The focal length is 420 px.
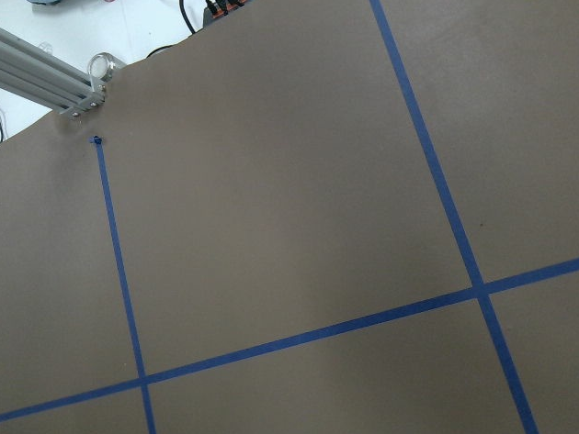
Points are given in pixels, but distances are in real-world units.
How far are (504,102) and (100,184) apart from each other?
1.637ft

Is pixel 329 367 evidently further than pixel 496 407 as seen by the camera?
Yes

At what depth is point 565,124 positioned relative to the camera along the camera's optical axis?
381mm

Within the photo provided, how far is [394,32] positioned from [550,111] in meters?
0.174

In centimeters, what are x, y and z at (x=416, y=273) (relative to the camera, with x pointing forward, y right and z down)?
(41.4, 12.4, 5.5)

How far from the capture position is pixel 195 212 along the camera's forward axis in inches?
20.38

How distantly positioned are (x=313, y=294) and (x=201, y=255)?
0.147 m

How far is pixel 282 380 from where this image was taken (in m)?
0.451

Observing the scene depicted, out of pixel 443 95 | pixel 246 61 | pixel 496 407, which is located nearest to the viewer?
pixel 496 407

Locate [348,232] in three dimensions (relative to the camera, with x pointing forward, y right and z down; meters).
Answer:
(0.444, 0.062, 0.016)

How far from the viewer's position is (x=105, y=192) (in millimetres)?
575

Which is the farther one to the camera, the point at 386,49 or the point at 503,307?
the point at 386,49

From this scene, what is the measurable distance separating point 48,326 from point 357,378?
43.1cm

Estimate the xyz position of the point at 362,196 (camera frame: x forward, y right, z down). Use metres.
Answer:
(0.443, 0.076, -0.021)

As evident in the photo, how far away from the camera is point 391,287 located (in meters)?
0.421

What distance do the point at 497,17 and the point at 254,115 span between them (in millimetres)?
272

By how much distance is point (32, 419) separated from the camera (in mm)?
575

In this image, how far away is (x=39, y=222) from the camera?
2.019 feet

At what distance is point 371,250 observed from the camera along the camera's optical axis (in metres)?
0.433

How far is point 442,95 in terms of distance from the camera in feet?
1.394

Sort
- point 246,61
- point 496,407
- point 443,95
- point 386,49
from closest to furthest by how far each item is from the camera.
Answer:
point 496,407, point 443,95, point 386,49, point 246,61

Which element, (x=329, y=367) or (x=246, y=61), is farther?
(x=246, y=61)

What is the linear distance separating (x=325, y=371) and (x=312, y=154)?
23.0 cm
